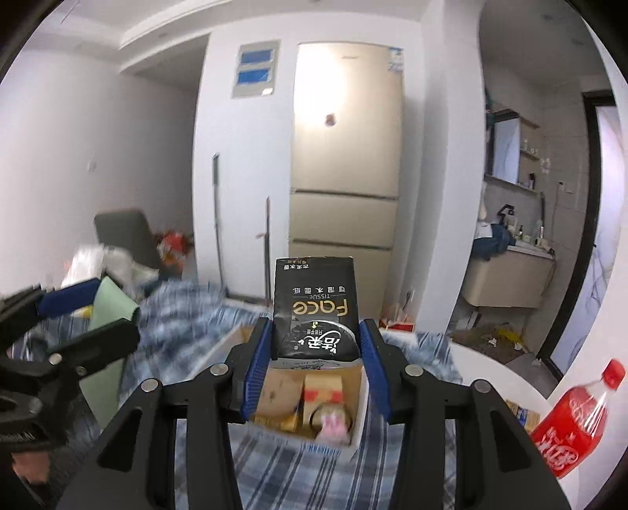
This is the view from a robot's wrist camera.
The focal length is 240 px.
The black tissue pack is where the plaid cloth seen at (186, 317) needs to go. Does it have to move closer to the camera or farther from the camera?
Answer:
closer
Is the black tissue pack too wide to fit between gripper fingers opened all the way to 0.03 m? Return a boolean.
Answer:
True
I need the plaid cloth seen at (186, 317) at the black tissue pack. Do I move it left or right in the picture?
Answer:
right
